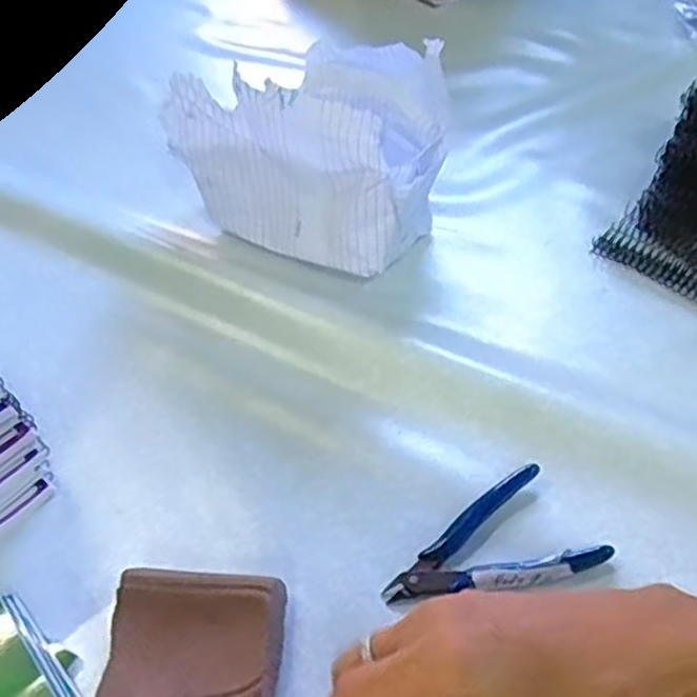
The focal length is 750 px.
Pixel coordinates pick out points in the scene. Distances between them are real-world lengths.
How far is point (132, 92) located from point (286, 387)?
1.785 feet

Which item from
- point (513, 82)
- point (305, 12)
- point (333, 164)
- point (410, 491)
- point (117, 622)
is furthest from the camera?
point (305, 12)

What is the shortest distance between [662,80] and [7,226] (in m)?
0.702

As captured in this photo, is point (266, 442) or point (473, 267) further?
point (473, 267)

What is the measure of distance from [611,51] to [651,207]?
383mm

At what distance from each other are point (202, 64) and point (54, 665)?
2.350ft

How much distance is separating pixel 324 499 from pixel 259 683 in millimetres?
125

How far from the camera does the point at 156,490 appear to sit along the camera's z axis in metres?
0.479

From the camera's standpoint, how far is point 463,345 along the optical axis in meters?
0.536

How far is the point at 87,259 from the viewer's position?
659mm

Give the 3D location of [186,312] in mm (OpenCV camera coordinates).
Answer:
(-127, -29, 587)

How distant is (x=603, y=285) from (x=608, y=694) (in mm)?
385

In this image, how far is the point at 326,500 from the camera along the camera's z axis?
1.507 ft

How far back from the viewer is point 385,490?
0.461 m

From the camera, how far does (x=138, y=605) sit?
401 mm

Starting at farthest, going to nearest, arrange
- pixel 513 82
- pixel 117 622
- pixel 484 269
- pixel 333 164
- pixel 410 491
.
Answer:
1. pixel 513 82
2. pixel 484 269
3. pixel 333 164
4. pixel 410 491
5. pixel 117 622

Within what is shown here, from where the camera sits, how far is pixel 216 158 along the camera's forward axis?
0.611 meters

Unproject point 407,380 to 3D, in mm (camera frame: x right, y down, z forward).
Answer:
(41, 22, 517)

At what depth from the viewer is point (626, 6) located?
0.963 metres

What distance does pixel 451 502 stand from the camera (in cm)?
44.9

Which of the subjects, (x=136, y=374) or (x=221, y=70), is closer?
(x=136, y=374)

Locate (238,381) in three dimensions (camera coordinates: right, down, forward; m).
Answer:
(-0.079, 0.024, 0.533)

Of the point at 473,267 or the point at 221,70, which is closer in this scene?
the point at 473,267
